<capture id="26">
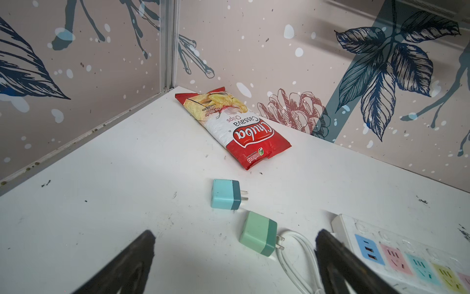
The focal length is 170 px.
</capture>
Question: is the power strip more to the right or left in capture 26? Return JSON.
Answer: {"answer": "right"}

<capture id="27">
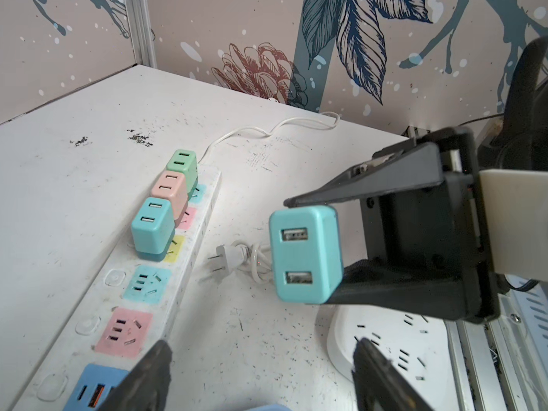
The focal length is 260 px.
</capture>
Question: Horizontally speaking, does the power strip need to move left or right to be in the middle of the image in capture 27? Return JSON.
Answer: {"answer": "right"}

